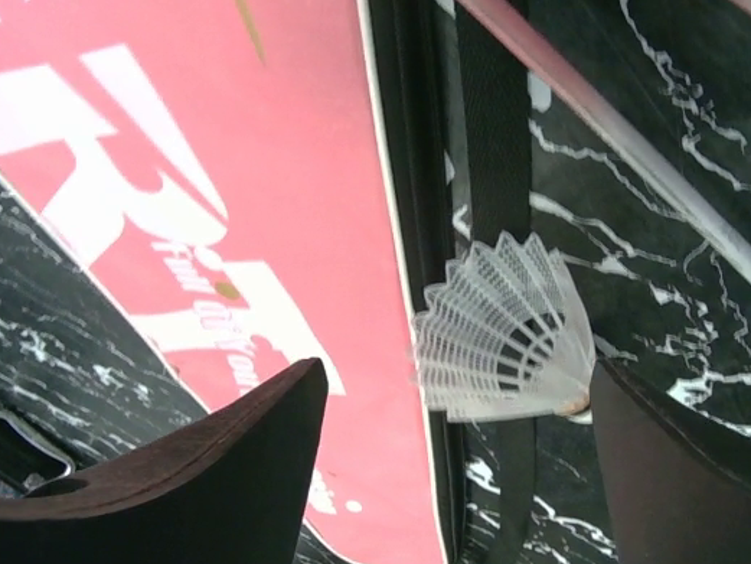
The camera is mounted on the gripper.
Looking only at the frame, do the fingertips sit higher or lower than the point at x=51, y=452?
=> Higher.
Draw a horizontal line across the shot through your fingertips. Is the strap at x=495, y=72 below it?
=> No.
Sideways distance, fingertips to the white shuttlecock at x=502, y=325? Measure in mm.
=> Right 15 millimeters.
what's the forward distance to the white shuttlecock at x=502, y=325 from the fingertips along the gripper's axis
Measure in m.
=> 0.048 meters.
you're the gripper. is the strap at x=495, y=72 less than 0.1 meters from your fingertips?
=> Yes.
